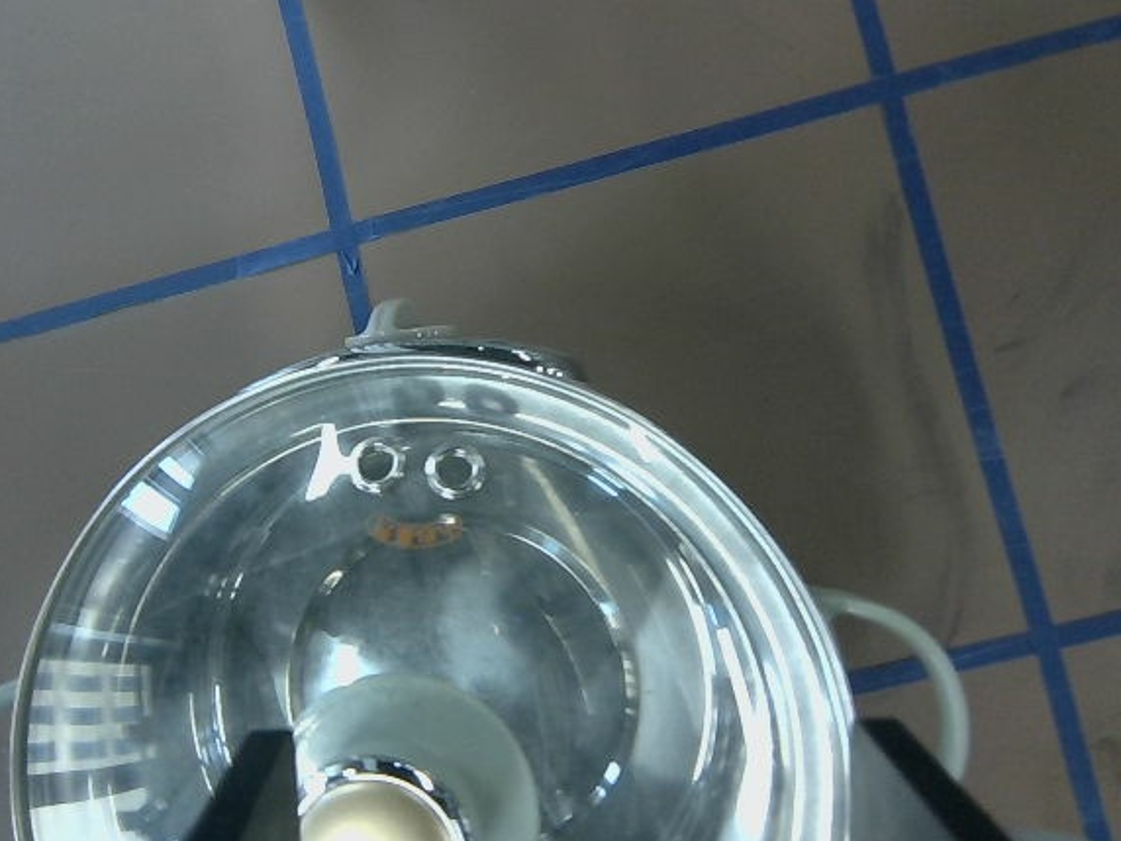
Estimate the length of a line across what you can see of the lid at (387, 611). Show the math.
Actual size ≈ 22.2 cm
Endpoints: (44, 610), (816, 614)
Size in the image = √((816 − 44)² + (614 − 610)²) = 772 px
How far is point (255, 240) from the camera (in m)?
0.408
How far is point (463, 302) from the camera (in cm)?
39.7
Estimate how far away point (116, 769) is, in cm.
28.1
